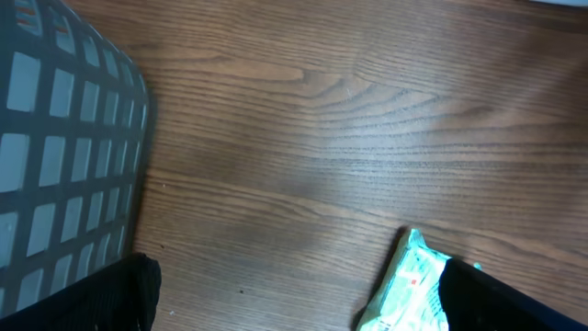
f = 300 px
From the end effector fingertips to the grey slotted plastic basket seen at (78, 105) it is 0.155m.
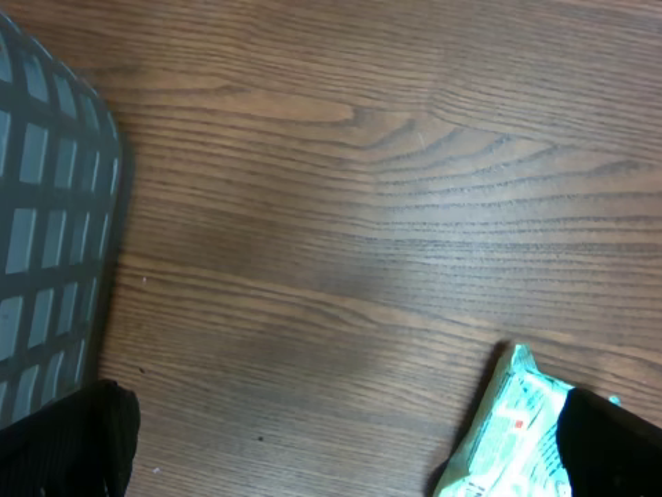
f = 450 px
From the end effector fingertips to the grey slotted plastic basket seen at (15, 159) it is 0.155m.
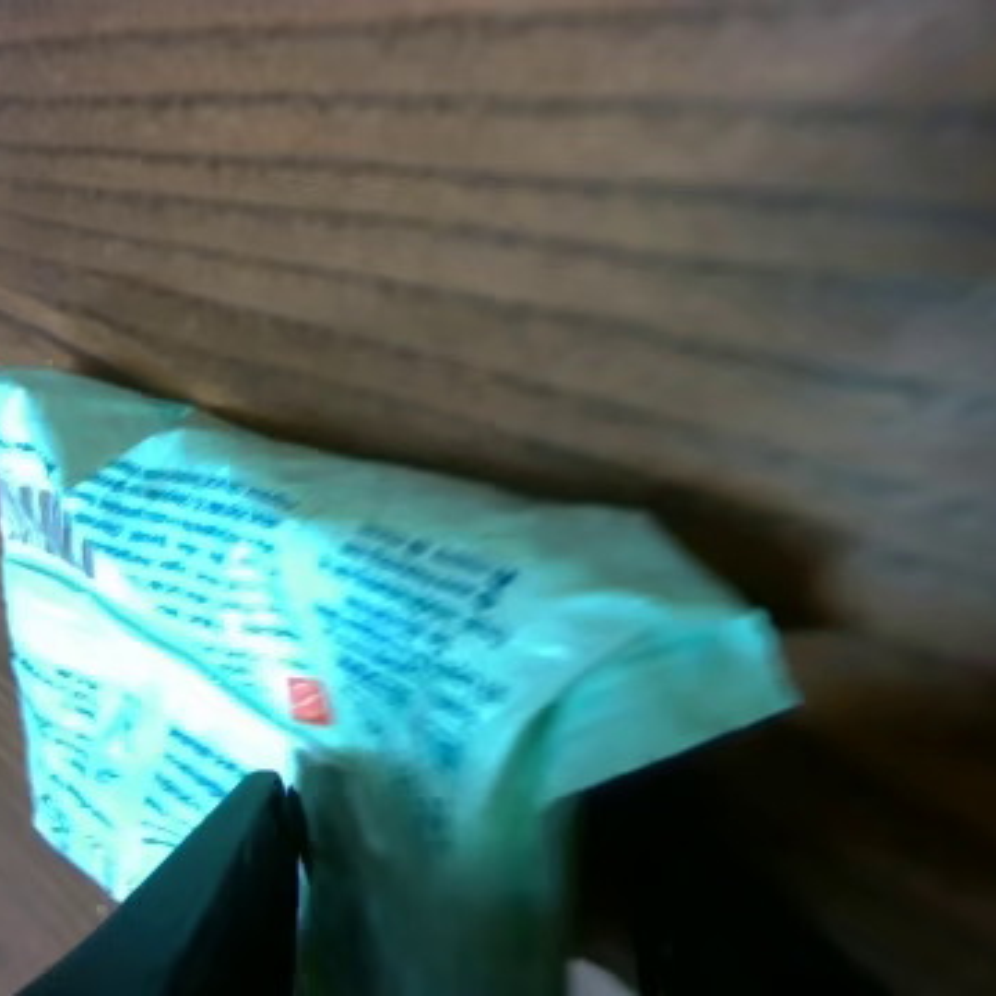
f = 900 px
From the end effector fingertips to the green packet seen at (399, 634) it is 0.025m.
